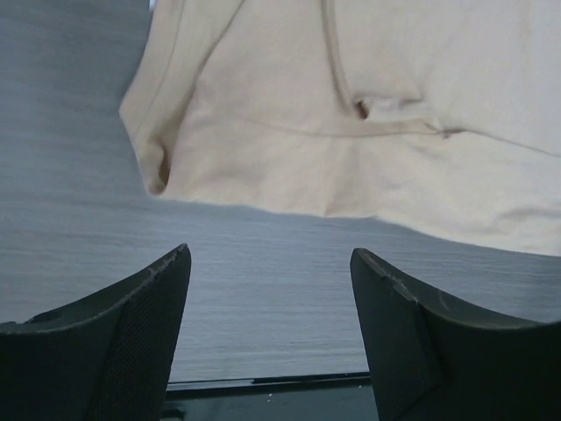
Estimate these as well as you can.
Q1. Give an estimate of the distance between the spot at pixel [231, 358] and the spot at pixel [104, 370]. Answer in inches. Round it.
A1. Roughly 11 in.

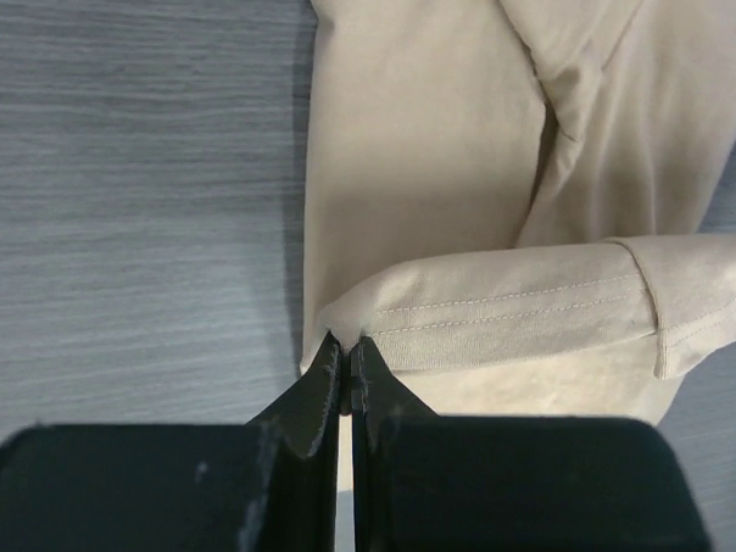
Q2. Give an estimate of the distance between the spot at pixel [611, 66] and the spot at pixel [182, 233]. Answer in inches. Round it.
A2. Roughly 8 in.

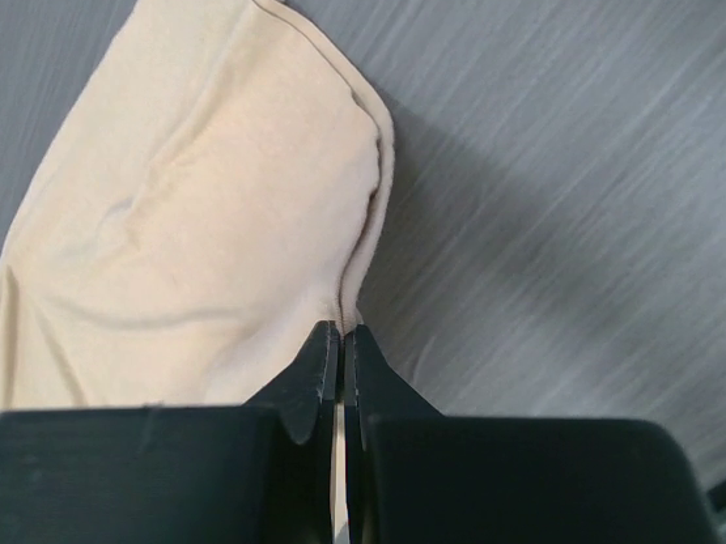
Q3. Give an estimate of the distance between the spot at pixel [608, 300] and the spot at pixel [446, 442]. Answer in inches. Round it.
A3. Roughly 10 in.

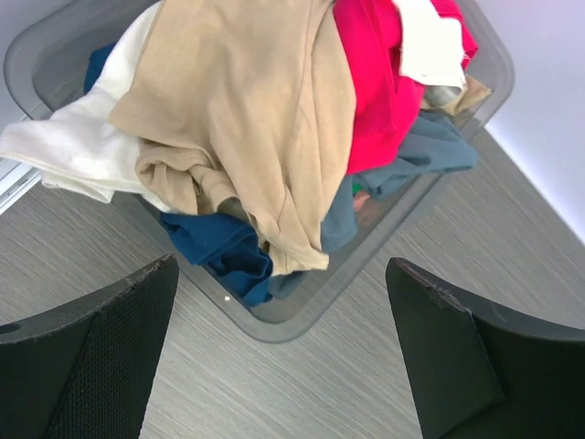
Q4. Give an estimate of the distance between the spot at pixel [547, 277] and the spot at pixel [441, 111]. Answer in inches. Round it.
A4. Roughly 14 in.

